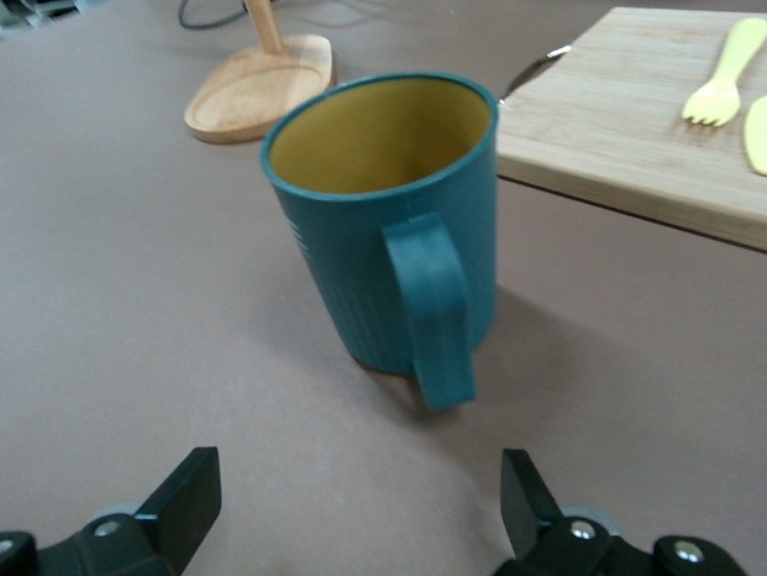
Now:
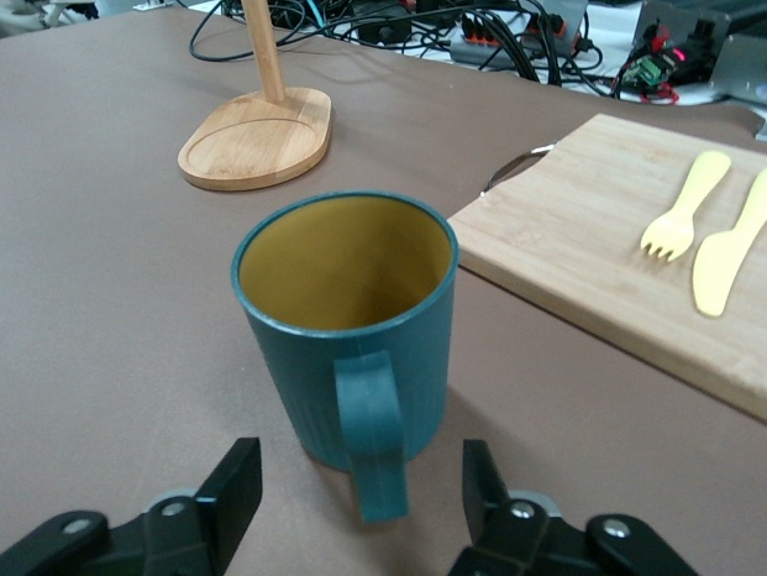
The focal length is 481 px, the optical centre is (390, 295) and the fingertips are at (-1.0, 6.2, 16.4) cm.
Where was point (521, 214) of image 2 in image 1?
[547, 112]
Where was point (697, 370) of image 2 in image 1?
[763, 229]
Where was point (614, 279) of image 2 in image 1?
[657, 157]
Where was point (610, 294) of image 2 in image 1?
[655, 171]
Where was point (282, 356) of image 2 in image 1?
[324, 241]
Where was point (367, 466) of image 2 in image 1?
[431, 336]
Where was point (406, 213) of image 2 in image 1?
[434, 90]
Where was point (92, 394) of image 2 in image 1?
[136, 342]
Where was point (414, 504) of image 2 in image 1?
[480, 390]
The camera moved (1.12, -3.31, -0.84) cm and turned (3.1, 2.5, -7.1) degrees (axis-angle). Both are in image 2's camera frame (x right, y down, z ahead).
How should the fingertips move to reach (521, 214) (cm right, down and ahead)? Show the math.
Same point in image 1: (547, 112)
Lens distortion: small
Corrected for the turn = (547, 112) rotated by (-3.1, -2.5, 7.1) degrees = (541, 162)
Parallax in y = 162 - 214 = -52 px
Pixels from centre = 162 - 295 = -133 px
Depth = (focal length · move down - pixels from centre · move ahead) / parallax = (481 · (-3.31) - (-133) · (-0.84)) / (-52) = (-1592.11 - 111.72) / (-52) = -1703.83 / (-52) = 32.8 cm
Right of the camera = (x - centre x) · depth / focal length = (521 - 390) · 32.8 / 481 = 8.9 cm
Down from the camera = (y - centre y) · depth / focal length = (214 - 295) · 32.8 / 481 = -5.5 cm
From the fingertips = (right, down, depth) - fingertips = (8.9, -5.5, 32.8) - (-1.0, 6.2, 16.4) = (9.9, -11.7, 16.4) cm
Would closing now pinch that exact spot? no
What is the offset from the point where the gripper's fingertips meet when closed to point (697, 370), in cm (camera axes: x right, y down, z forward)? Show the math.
Same point in image 1: (763, 229)
Lens distortion: small
Corrected for the turn = (763, 229) rotated by (-3.1, -2.5, 7.1) degrees = (733, 301)
Parallax in y = 301 - 370 = -69 px
Pixels from centre = 301 - 295 = 6 px
Depth = (focal length · move down - pixels from centre · move ahead) / parallax = (481 · (-3.31) - 6 · (-0.84)) / (-69) = (-1592.11 - (-5.04)) / (-69) = -1587.07 / (-69) = 23.0 cm
Right of the camera ≈ 14.9 cm
Down from the camera ≈ 3.6 cm
From the fingertips = (right, down, depth) - fingertips = (14.9, 3.6, 23.0) - (-1.0, 6.2, 16.4) = (15.9, -2.6, 6.6) cm
Would closing now pinch that exact spot? no
